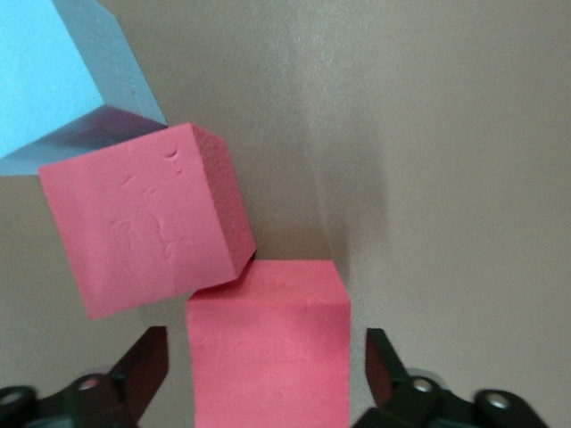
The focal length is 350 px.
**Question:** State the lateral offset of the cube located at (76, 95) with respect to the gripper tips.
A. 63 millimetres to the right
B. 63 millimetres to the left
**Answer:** B. 63 millimetres to the left

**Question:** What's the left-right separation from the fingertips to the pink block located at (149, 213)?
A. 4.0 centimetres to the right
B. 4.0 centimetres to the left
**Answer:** B. 4.0 centimetres to the left

